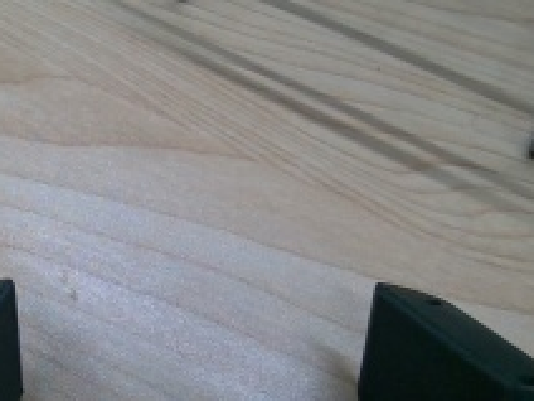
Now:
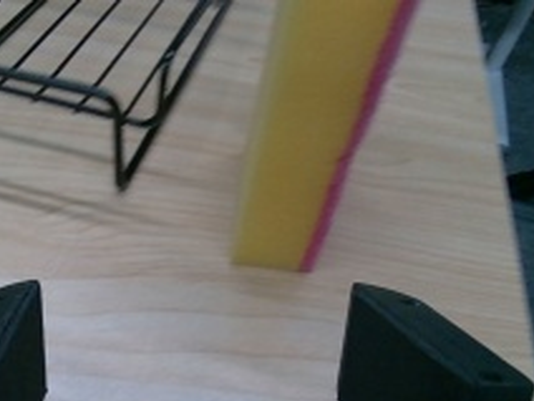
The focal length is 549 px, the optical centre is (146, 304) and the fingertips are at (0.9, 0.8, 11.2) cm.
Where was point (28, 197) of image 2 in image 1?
[376, 136]
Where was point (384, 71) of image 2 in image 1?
out of view
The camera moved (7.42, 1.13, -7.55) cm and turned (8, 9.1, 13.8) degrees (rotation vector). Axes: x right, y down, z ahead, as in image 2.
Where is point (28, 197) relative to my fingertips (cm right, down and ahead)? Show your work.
In image 1: (376, 136)
Lens distortion: small
Corrected for the turn = (376, 136) rotated by (-8, -9.1, -13.8) degrees = (240, 186)
Disparity in x = 240 − 28 = 212 px
Pixels from centre = 240 − 146 = 94 px
Depth = (focal length × move right − pixels from centre × move ahead) ÷ disparity = (549 × 7.42 − 94 × (-7.55)) ÷ 212 = (4073.58 − (-709.7)) ÷ 212 = 4783.28 ÷ 212 = 22.6 cm
Right of the camera = (x − centre x) × depth ÷ focal length = (28 − 146) × 22.6 ÷ 549 = -4.9 cm
Down from the camera = (y − centre y) × depth ÷ focal length = (197 − 304) × 22.6 ÷ 549 = -4.4 cm
From the fingertips = (right, down, depth) − fingertips = (-4.9, -4.4, 22.6) − (0.9, 0.8, 11.2) = (-5.8, -5.2, 11.4) cm
Would closing now pinch that exact spot? no
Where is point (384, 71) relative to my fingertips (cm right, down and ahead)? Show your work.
In image 1: out of view, so can't triangulate
Depth by eye ≈ 13.5 cm
Right of the camera = (x − centre x) × depth ÷ focal length = (384 − 146) × 13.5 ÷ 549 = 5.9 cm
Down from the camera = (y − centre y) × depth ÷ focal length = (71 − 304) × 13.5 ÷ 549 = -5.7 cm
From the fingertips = (right, down, depth) − fingertips = (5.9, -5.7, 13.5) − (0.9, 0.8, 11.2) = (5.0, -6.5, 2.3) cm
Would closing now pinch that exact spot? no
